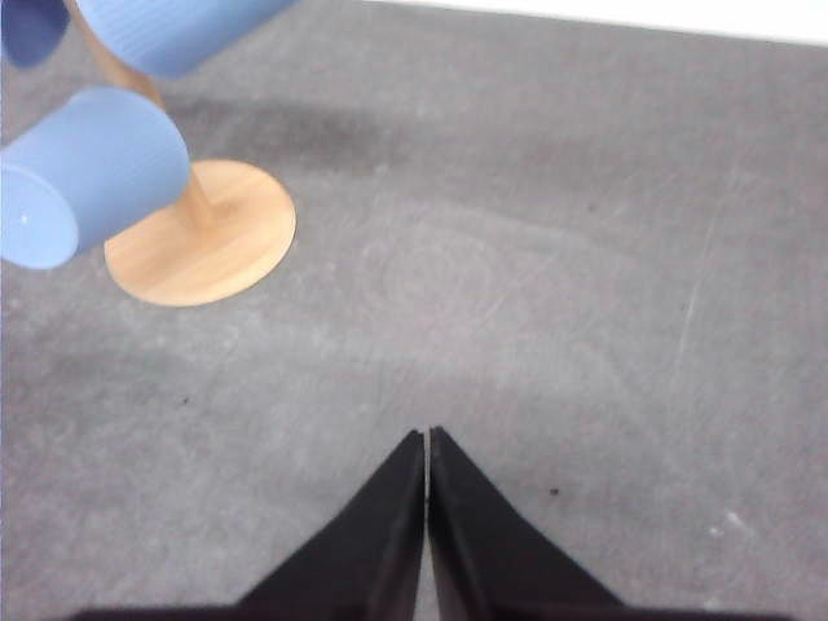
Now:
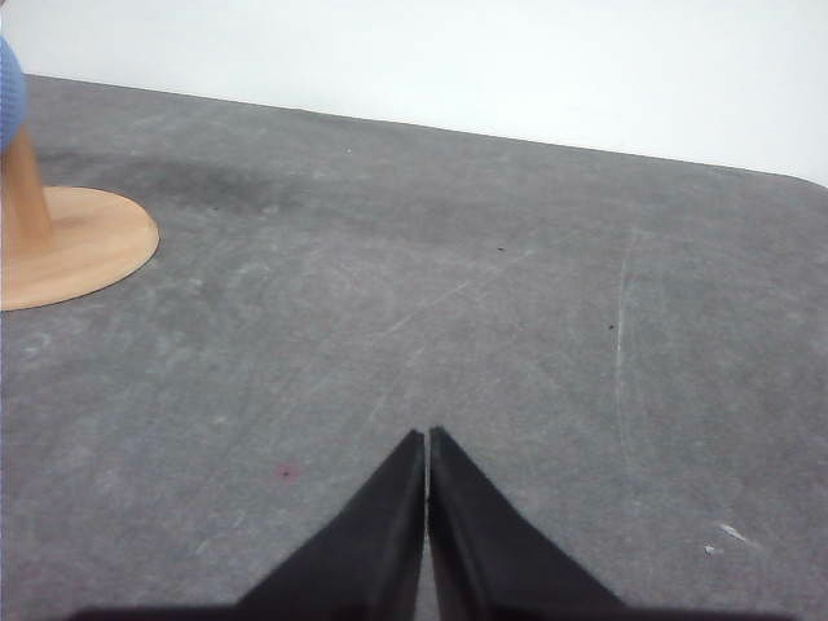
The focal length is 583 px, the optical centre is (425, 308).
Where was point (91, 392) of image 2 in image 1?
[275, 383]
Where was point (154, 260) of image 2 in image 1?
[296, 242]
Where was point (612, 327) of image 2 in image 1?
[683, 308]
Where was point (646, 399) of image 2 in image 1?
[696, 390]
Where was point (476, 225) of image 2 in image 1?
[571, 174]
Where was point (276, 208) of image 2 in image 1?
[386, 166]
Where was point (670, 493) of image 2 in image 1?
[695, 482]
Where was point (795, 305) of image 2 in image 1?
out of view
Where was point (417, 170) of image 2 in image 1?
[518, 92]
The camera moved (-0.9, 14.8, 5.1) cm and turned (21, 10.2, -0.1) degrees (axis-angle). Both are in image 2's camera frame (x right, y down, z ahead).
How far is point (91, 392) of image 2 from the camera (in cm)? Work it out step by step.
Match in image 1: (275, 383)
Lens distortion: small
Without the rotation = (275, 383) rotated by (-21, -10.2, 0.1) degrees = (127, 637)
Shift in y = 637 − 392 = 245 px
Pixels from centre = 637 − 308 = 329 px
Depth = (focal length × move down − pixels from centre × move ahead) / shift = (583 × 14.8 − 329 × 5.1) / 245 = (8628.4 − 1677.9) / 245 = 6950.5 / 245 = 28.4 cm
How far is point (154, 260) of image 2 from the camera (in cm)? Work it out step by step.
Match in image 1: (296, 242)
Lens distortion: small
Without the rotation = (296, 242) rotated by (-21, -10.2, 0.1) degrees = (175, 462)
Shift in y = 462 − 260 = 202 px
Pixels from centre = 462 − 308 = 154 px
Depth = (focal length × move down − pixels from centre × move ahead) / shift = (583 × 14.8 − 154 × 5.1) / 202 = (8628.4 − 785.4) / 202 = 7843 / 202 = 38.8 cm
